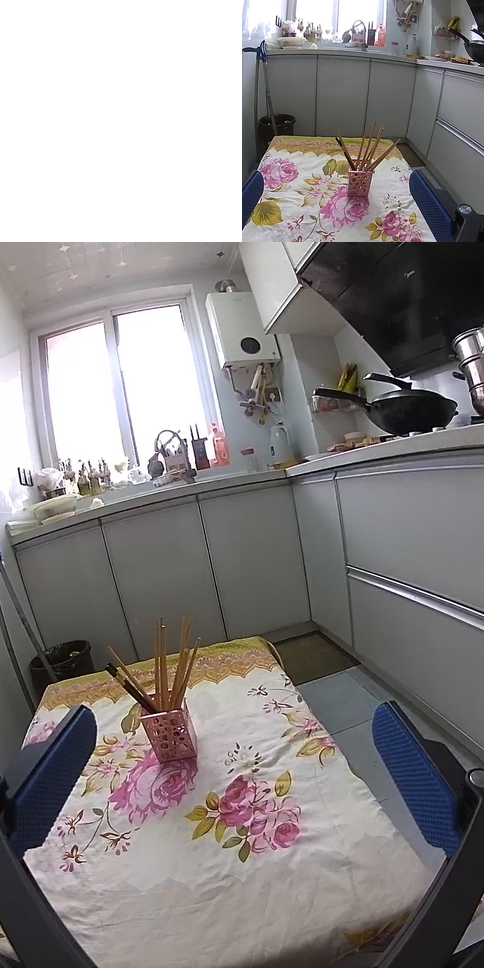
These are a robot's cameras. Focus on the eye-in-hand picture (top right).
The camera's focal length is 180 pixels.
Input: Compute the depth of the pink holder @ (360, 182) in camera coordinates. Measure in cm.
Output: about 52.6 cm
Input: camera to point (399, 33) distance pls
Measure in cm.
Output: about 181.5 cm
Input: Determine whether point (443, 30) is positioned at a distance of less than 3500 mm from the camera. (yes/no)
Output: yes
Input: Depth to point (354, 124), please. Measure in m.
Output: about 1.486 m
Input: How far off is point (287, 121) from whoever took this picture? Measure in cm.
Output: about 108.5 cm
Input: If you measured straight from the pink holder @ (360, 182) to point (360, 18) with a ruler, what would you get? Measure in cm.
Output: about 186.7 cm
